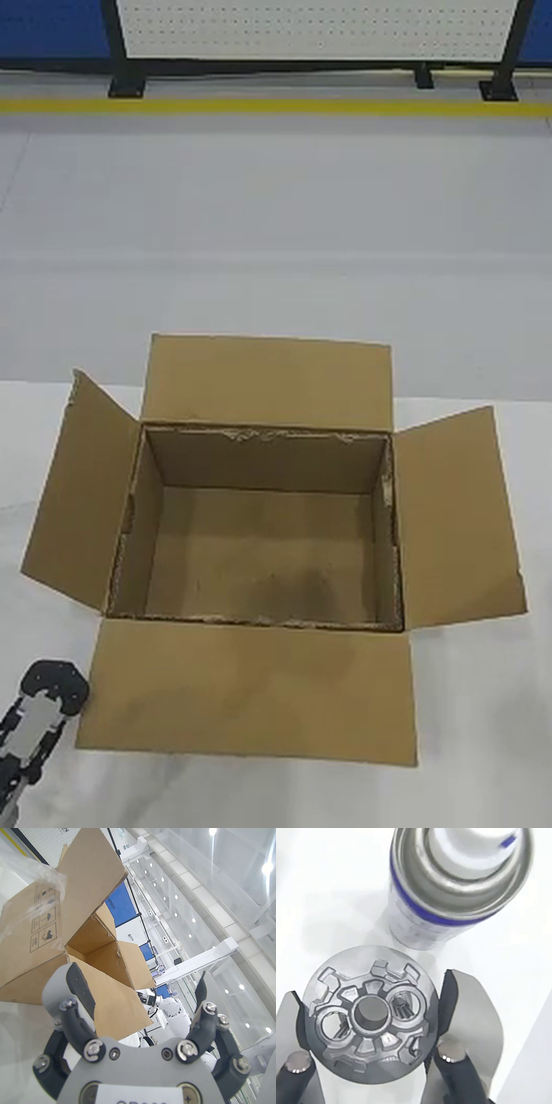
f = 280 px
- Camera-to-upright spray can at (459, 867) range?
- 0.074m
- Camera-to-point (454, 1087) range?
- 0.074m
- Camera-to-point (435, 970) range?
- 0.180m
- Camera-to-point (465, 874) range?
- 0.077m
